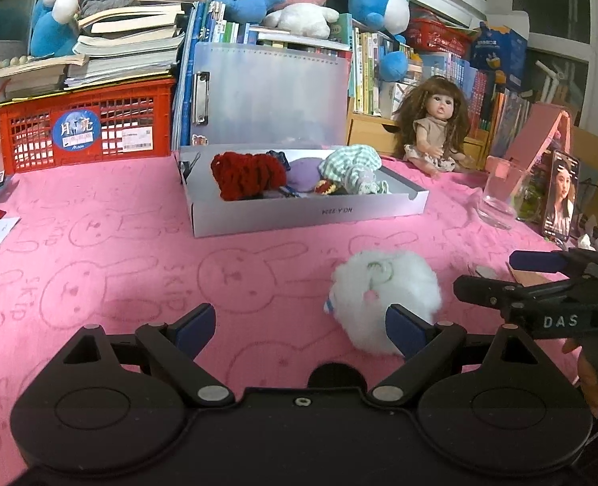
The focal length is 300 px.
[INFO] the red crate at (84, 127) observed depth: 407 mm
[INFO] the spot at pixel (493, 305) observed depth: 153 mm
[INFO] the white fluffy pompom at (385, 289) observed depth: 177 mm
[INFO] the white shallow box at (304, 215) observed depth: 304 mm
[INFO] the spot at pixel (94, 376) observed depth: 56 mm
